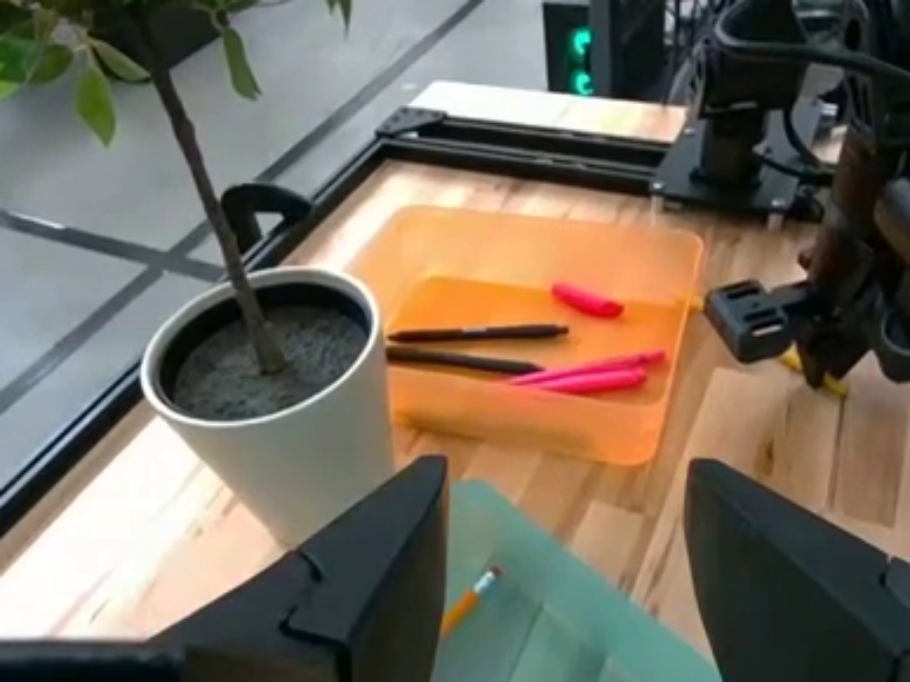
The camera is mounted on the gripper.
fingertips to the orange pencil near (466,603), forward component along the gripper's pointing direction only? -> Roughly 0.270m.
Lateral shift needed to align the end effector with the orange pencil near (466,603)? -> 0.036m left.
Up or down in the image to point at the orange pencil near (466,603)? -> Down.
